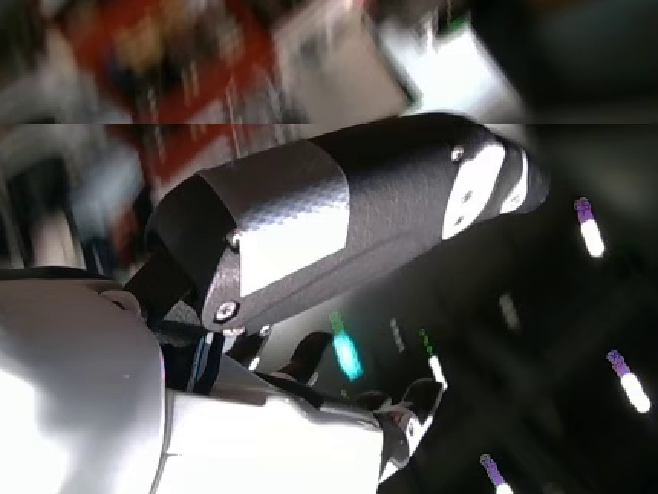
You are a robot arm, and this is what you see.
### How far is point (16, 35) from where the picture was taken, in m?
1.49

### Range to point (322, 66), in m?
2.02

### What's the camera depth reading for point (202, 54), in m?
1.65

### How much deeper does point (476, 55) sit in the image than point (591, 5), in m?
1.07

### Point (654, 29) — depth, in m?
3.61

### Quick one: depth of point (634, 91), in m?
3.95

